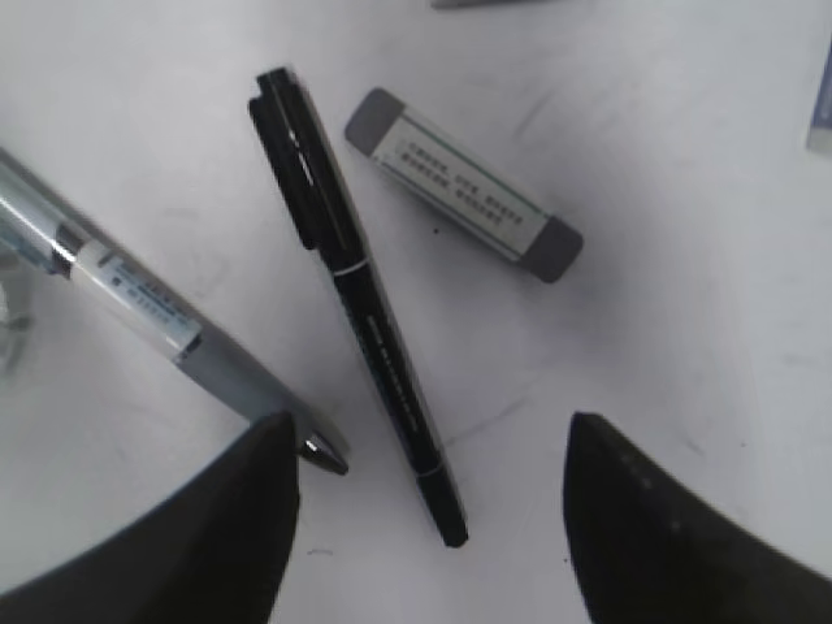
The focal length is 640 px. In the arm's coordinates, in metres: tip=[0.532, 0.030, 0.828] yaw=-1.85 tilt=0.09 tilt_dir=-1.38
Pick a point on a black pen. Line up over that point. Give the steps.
Black pen: at (356, 293)
Spot straight below the gripper: (408, 337)
Gap right in the picture ≈ -0.014 m
Gap up in the picture ≈ 0.016 m
Picture right, in the arm's axes = (cos(yaw), sin(yaw)) = (cos(-1.85), sin(-1.85)) = (-0.276, -0.961)
Picture up, in the arm's axes = (-sin(yaw), cos(yaw)) = (0.961, -0.276)
Move = gap right * picture right + gap up * picture up = -0.014 * (-0.276, -0.961) + 0.016 * (0.961, -0.276) = (0.019, 0.009) m
Goal = tip + move = (0.532, 0.030) + (0.019, 0.009) = (0.551, 0.039) m
Length of the move = sqrt(0.019^2 + 0.009^2) = 0.021 m
Lined up before the move (within 0.02 m)? 0.021 >= 0.02, so no
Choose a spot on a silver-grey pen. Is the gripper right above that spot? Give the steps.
Silver-grey pen: at (156, 325)
Spot straight below the gripper: (408, 337)
Gap right in the picture ≈ -0.065 m
Gap up in the picture ≈ 0.006 m
Picture right, in the arm's axes = (cos(yaw), sin(yaw)) = (cos(-1.85), sin(-1.85)) = (-0.276, -0.961)
Picture up, in the arm's axes = (-sin(yaw), cos(yaw)) = (0.961, -0.276)
Move = gap right * picture right + gap up * picture up = -0.065 * (-0.276, -0.961) + 0.006 * (0.961, -0.276) = (0.024, 0.061) m
Goal = tip + move = (0.532, 0.030) + (0.024, 0.061) = (0.556, 0.091) m
Length of the move = sqrt(0.024^2 + 0.061^2) = 0.066 m
Lined up (within 0.02 m)? 0.066 >= 0.02, so no
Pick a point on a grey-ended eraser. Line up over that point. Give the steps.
Grey-ended eraser: at (462, 186)
Spot straight below the gripper: (408, 337)
Gap right in the picture ≈ 0.012 m
Gap up in the picture ≈ 0.042 m
Picture right, in the arm's axes = (cos(yaw), sin(yaw)) = (cos(-1.85), sin(-1.85)) = (-0.276, -0.961)
Picture up, in the arm's axes = (-sin(yaw), cos(yaw)) = (0.961, -0.276)
Move = gap right * picture right + gap up * picture up = 0.012 * (-0.276, -0.961) + 0.042 * (0.961, -0.276) = (0.037, -0.023) m
Goal = tip + move = (0.532, 0.030) + (0.037, -0.023) = (0.569, 0.007) m
Length of the move = sqrt(0.037^2 + (-0.023)^2) = 0.044 m
Lined up before the move (within 0.02 m)? 0.044 >= 0.02, so no
